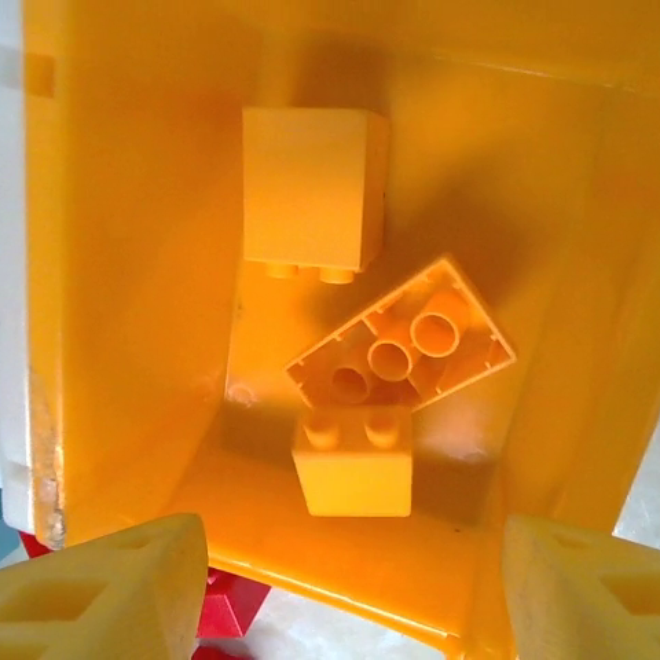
The orange bin at (x=580, y=143) is located 4.6 inches from the end effector's fingertips.
The lateral and vertical move bringing the gripper in line with the red lego at (x=233, y=598) is 1.6 inches left and 3.6 inches down.
Projected onto the approach axis, the distance from the fingertips to the red lego at (x=233, y=598) comes to 2.4 inches.
